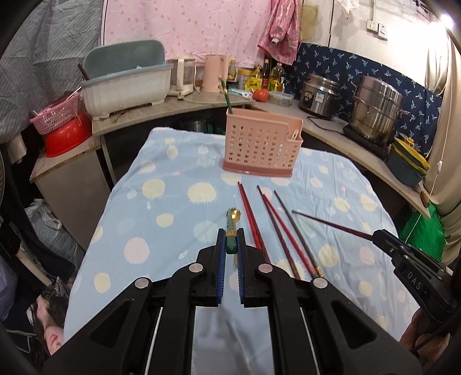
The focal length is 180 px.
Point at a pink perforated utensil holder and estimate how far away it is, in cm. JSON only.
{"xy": [262, 144], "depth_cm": 39.4}
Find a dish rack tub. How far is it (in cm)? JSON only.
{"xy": [124, 86], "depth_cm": 50.8}
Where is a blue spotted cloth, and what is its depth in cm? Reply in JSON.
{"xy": [161, 219], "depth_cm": 30.6}
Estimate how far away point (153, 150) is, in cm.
46.5
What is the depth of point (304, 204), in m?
0.377
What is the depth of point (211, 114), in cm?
94.2
